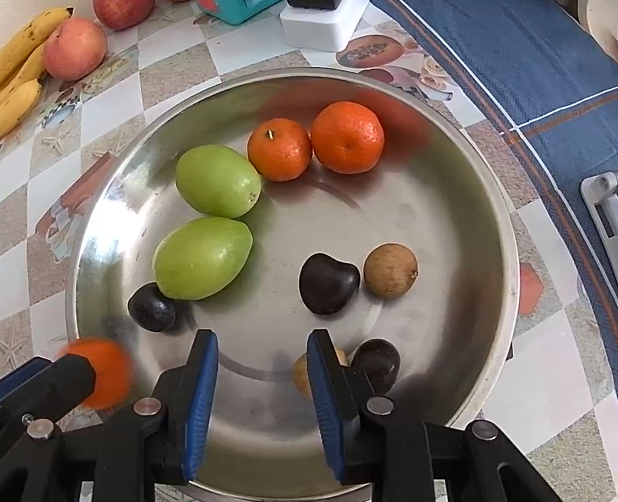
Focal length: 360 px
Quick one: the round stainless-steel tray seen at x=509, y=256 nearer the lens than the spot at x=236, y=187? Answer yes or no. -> yes
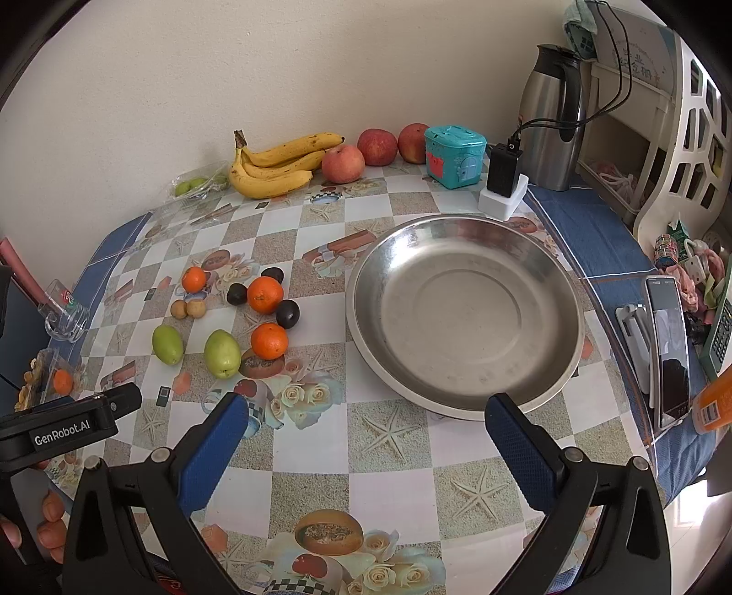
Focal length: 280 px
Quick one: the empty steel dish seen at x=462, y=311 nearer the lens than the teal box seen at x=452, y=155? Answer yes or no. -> yes
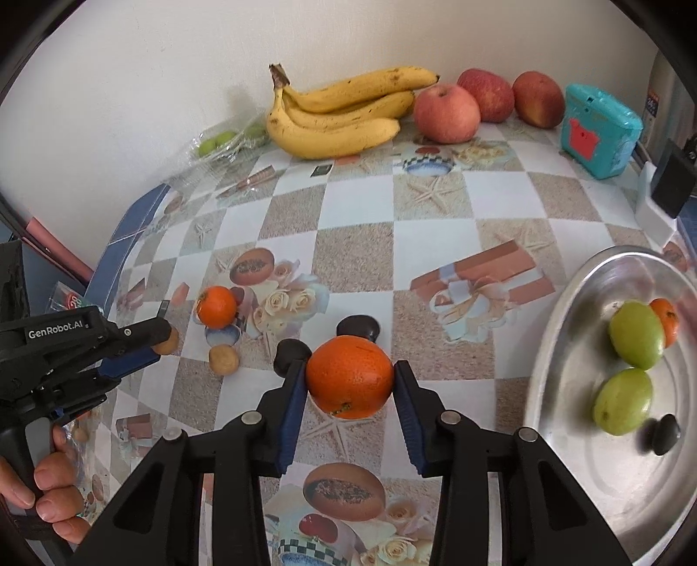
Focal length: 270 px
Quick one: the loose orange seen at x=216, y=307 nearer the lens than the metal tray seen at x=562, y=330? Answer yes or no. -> no
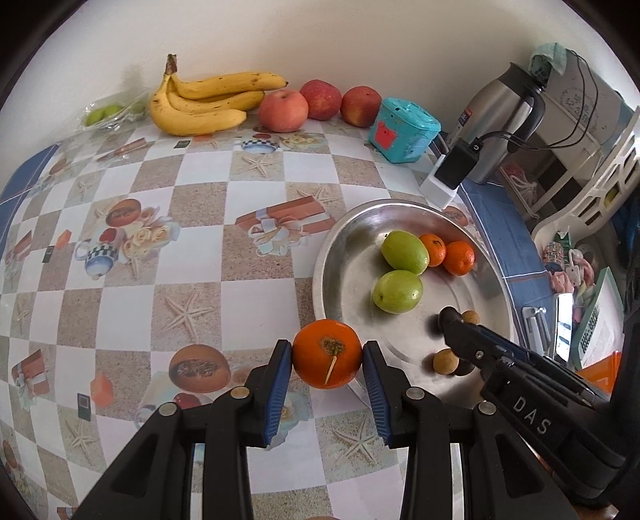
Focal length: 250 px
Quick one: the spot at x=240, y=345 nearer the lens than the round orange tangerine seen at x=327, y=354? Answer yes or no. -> no
